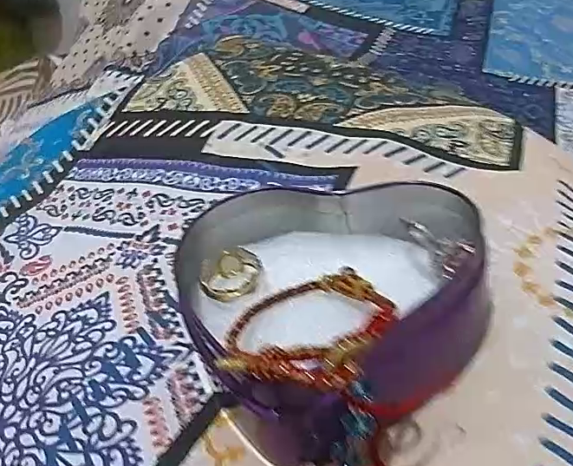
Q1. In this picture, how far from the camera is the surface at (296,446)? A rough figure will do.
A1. Approximately 13cm.

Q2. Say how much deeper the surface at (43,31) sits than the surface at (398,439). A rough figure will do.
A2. Approximately 152cm.

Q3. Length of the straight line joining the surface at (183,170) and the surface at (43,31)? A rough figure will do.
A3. Approximately 174cm.

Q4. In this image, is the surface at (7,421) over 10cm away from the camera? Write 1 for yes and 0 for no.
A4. 1

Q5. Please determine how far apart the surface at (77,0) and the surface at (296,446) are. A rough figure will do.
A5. Approximately 181cm.

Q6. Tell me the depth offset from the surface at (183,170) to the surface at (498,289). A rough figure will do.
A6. Approximately -10cm.

